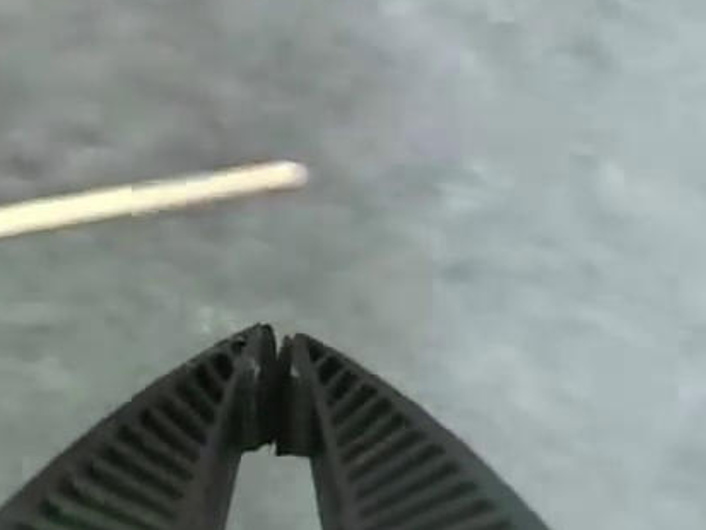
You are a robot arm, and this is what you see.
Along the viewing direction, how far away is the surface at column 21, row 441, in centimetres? 15.8 cm
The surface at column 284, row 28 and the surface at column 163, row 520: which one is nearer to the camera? the surface at column 163, row 520
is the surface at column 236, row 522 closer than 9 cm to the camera nope
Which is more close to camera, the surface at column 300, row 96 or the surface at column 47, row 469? the surface at column 47, row 469
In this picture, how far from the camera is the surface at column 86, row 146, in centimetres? 17.3 cm
